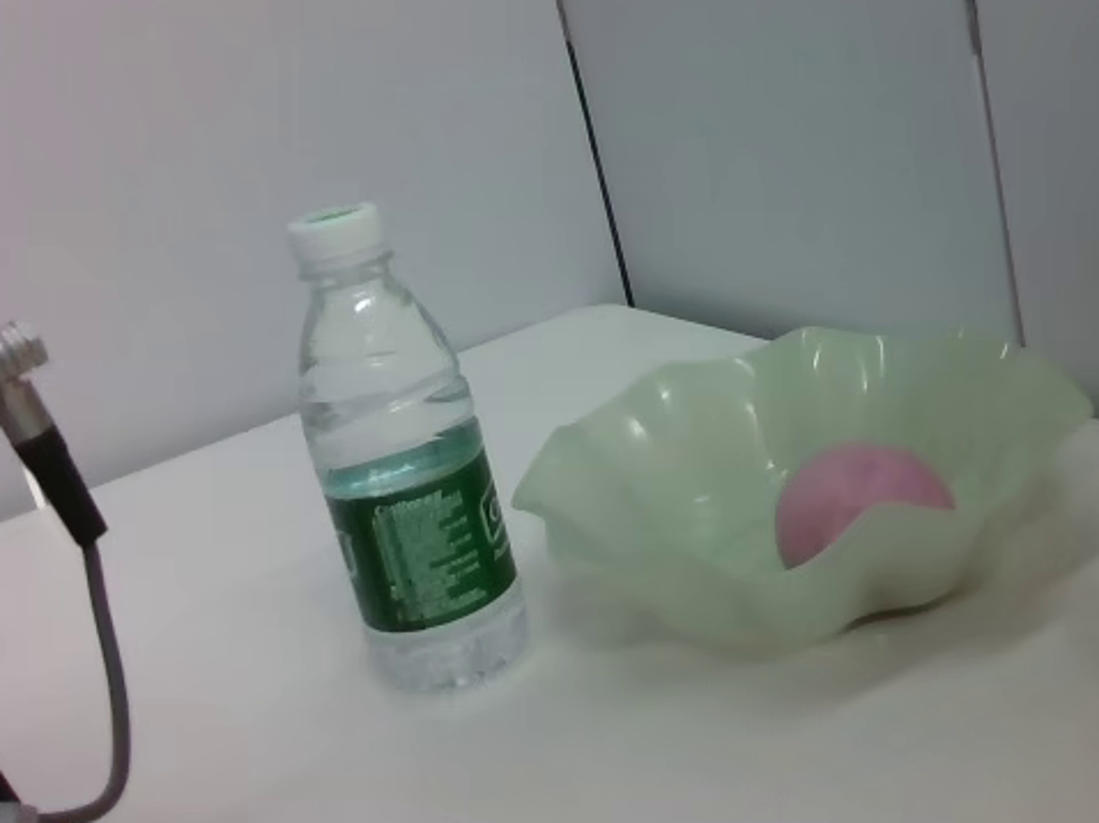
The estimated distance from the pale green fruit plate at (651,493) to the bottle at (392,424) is 14 cm.
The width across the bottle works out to 6 cm.
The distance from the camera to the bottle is 48 cm.
